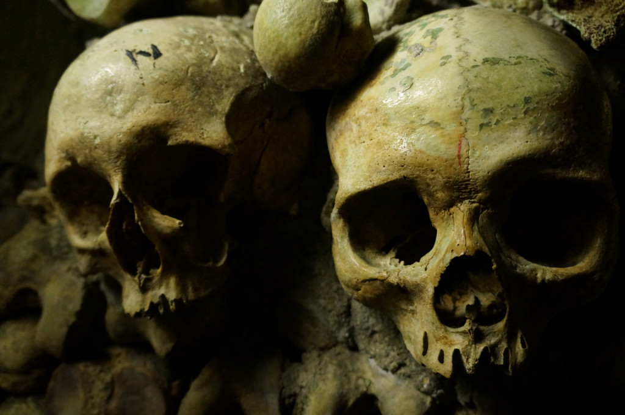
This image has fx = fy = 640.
The nasal cavity at pixel <130, 240>: how long? Roughly is fine. Answer: Around 4 cm
the eye socket at pixel <179, 178> how wide
Roughly is fine. Answer: Around 4 cm
Width of the skull at pixel <473, 186> greater than 8.4 cm? Write 1 for yes and 0 for no. Answer: 1
